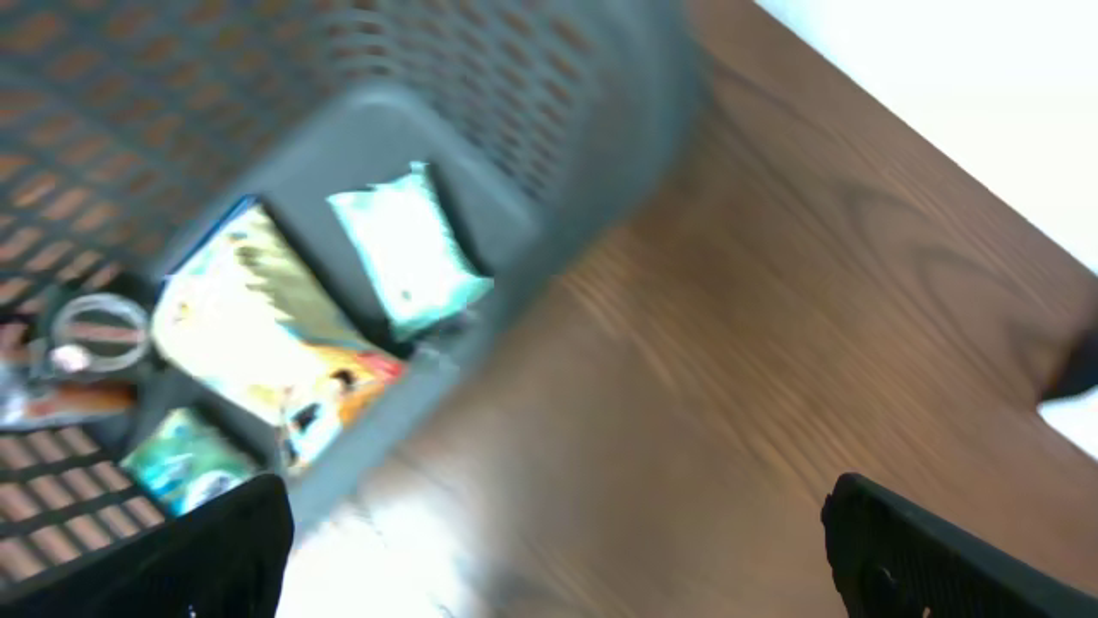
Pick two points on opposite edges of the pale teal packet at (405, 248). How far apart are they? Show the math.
Physical size ≈ 7.6 cm
Edges: (364, 269), (450, 226)
Apparent size = √((450 − 364)² + (269 − 226)²) = 96 px
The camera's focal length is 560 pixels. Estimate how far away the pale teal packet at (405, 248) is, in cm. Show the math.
Distance from the camera = focal length × physical size ÷ apparent size = 560 × 7.6 ÷ 96 = 44.3 cm
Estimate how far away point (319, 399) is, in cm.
36.5
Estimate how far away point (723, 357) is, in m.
0.49
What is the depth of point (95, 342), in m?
0.38
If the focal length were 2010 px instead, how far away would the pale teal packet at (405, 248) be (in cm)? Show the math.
Distance from the camera = focal length × physical size ÷ apparent size = 2010 × 7.6 ÷ 96 = 159.1 cm
